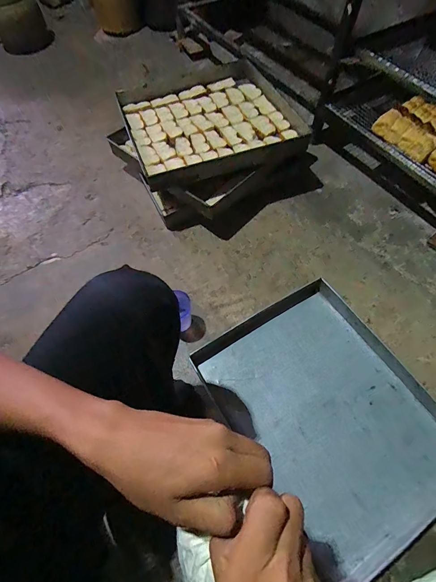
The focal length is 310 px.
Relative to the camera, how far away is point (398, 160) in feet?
2.982

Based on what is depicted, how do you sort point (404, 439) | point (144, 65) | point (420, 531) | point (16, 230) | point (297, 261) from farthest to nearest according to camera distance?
point (144, 65), point (16, 230), point (297, 261), point (404, 439), point (420, 531)

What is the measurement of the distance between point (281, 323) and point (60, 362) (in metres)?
0.561

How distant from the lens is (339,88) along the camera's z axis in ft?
3.365

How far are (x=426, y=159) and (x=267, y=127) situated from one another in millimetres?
475

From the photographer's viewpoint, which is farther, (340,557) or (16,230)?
(16,230)

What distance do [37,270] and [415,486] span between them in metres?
1.099

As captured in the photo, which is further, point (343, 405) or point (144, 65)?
point (144, 65)

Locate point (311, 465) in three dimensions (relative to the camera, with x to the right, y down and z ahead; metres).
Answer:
(0.199, 0.371, 0.652)

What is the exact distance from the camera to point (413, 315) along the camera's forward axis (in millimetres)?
822

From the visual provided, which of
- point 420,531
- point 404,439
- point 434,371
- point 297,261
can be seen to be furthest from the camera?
point 297,261

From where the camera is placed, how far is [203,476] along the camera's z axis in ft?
0.712

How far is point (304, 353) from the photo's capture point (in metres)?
0.769

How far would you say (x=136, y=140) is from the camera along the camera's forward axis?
3.281 feet

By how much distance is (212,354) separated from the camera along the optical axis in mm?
762

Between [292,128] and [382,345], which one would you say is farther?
[292,128]

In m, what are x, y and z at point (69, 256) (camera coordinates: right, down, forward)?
(-0.462, -0.107, 0.952)

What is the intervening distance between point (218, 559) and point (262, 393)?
51.6 cm

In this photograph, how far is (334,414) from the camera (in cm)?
69.8

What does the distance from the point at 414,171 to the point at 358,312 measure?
0.452 metres

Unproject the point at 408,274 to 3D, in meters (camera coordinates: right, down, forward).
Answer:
(0.549, -0.048, 0.882)

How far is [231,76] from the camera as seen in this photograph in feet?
3.749

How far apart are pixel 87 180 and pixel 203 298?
0.690 m
